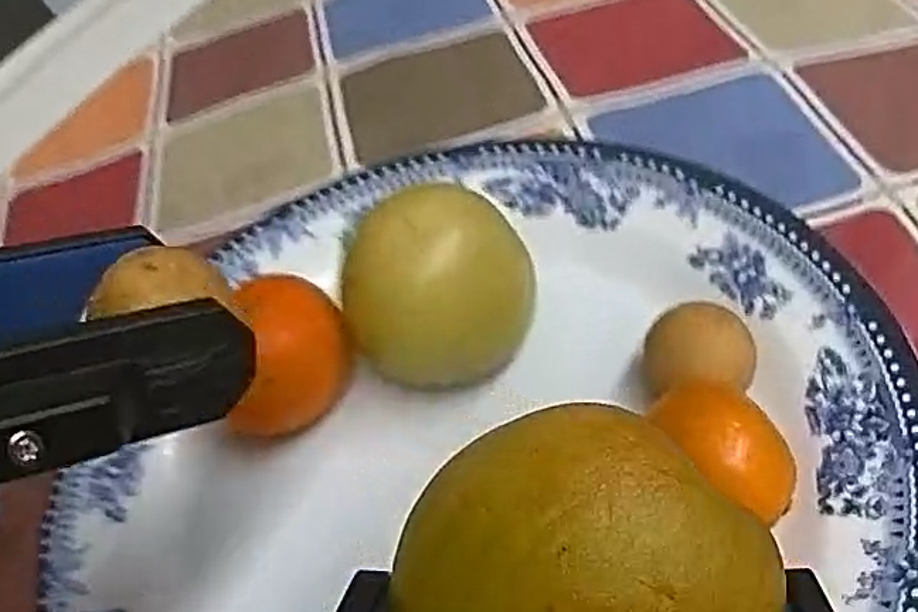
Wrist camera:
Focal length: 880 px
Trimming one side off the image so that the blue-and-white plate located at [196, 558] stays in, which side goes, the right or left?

right

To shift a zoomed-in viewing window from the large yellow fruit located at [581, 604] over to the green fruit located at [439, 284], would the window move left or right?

left

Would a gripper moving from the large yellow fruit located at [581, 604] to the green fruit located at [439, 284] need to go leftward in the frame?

yes

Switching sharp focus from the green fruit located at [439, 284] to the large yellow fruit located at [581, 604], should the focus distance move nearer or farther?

nearer

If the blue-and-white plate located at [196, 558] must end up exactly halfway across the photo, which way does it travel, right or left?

right

